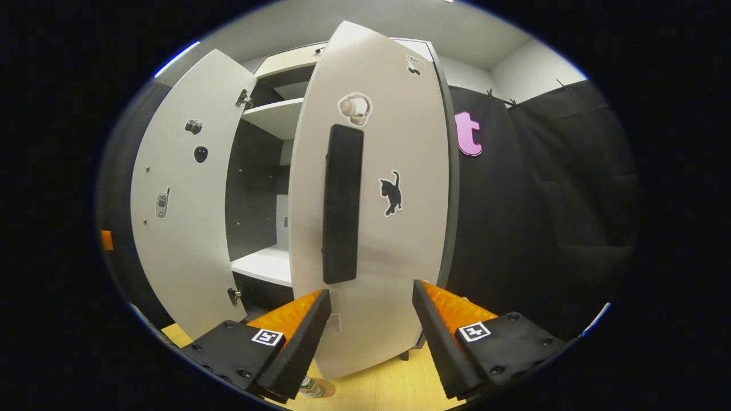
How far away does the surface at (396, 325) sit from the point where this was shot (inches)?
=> Roughly 12.0 inches
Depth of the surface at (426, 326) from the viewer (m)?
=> Roughly 0.092 metres
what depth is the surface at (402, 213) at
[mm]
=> Roughly 277 millimetres
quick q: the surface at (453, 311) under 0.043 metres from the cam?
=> No
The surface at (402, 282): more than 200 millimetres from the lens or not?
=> Yes
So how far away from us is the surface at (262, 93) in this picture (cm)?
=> Roughly 38.9 centimetres
